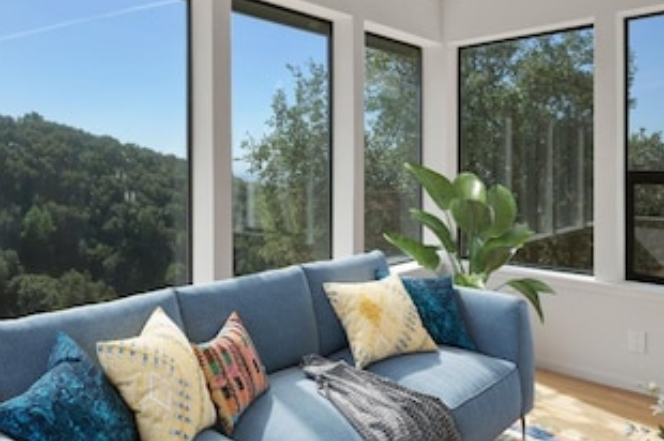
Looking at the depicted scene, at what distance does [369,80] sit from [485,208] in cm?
120

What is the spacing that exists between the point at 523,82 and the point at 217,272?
262cm

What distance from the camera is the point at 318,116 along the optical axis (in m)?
3.75

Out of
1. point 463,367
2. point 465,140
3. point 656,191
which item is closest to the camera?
point 463,367

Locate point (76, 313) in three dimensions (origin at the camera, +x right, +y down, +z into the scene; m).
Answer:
(-0.87, 0.31, 1.91)

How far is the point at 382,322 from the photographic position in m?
2.67

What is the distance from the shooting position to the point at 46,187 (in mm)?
2321

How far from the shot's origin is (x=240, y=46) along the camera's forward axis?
3.23 m

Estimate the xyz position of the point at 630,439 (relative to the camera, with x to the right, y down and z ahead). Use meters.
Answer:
(1.39, 1.02, 3.08)

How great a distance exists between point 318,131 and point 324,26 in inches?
26.6

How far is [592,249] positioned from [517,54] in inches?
55.5

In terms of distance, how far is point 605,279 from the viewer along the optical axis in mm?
3846

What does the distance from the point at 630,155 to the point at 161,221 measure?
2852 millimetres

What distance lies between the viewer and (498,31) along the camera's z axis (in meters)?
4.12

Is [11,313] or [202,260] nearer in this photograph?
[11,313]

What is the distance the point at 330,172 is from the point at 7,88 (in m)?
2.12

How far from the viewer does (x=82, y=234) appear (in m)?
2.46

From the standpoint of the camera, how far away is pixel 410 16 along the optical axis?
4044 millimetres

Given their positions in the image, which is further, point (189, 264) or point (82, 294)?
point (189, 264)

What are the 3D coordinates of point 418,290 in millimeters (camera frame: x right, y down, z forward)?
(406, 330, 2999)

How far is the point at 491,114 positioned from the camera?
4350 mm

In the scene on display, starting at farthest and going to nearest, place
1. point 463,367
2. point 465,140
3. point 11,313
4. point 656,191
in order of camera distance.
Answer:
point 465,140 > point 656,191 > point 463,367 > point 11,313

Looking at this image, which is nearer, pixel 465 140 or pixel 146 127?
pixel 146 127
